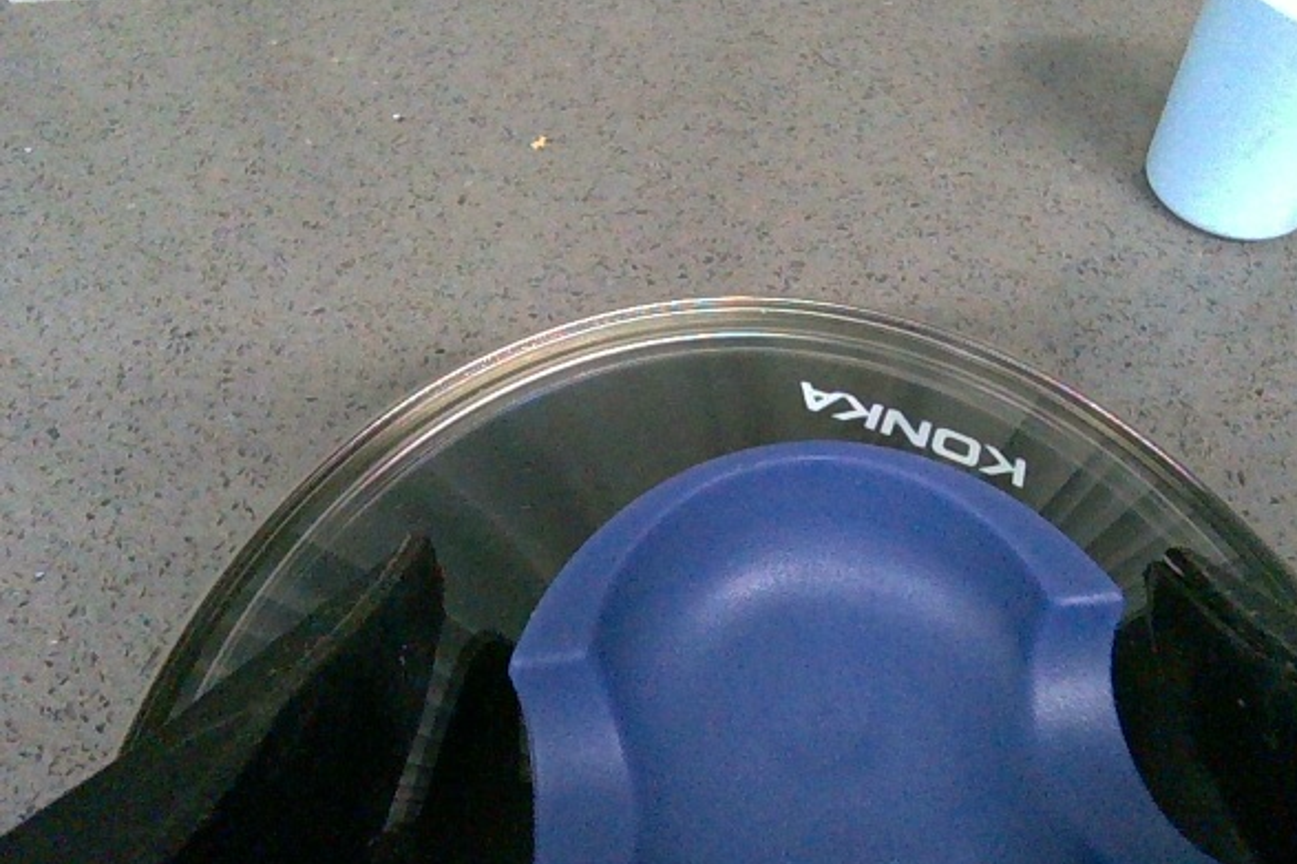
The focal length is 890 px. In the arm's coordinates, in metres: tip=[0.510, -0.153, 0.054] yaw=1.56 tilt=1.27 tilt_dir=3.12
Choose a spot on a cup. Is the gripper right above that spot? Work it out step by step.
Cup: pixel (1293, 69)
Spot straight below the gripper: (782, 574)
Gap right in the image: about 0.158 m
Gap up in the image: about 0.182 m
Image right, in the arm's axes = (cos(yaw), sin(yaw)) = (cos(1.56), sin(1.56)) = (0.011, 1.000)
Image up, in the arm's axes = (-sin(yaw), cos(yaw)) = (-1.000, 0.011)
Move = gap right * image right + gap up * image up = 0.158 * (0.011, 1.000) + 0.182 * (-1.000, 0.011) = (-0.180, 0.160) m
New position = tip + move = (0.510, -0.153) + (-0.180, 0.160) = (0.330, 0.007) m
Length of the move = sqrt((-0.180)^2 + 0.160^2) = 0.241 m
Lined up (within 0.02 m)? 0.241 >= 0.02, so no
